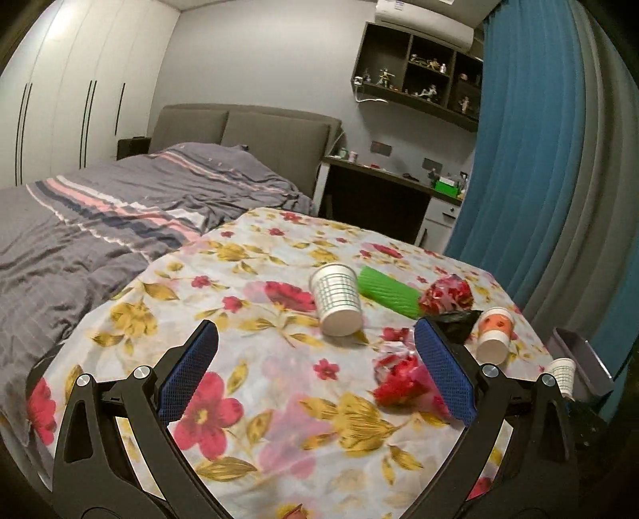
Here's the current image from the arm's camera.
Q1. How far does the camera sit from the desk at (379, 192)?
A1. 162.5 cm

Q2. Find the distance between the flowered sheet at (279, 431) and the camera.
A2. 16.4 cm

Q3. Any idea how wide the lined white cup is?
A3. 5.5 cm

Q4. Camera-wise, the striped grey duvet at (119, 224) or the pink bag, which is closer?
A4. The pink bag

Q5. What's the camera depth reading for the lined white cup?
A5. 28.4 cm

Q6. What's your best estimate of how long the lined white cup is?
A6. 9.9 cm

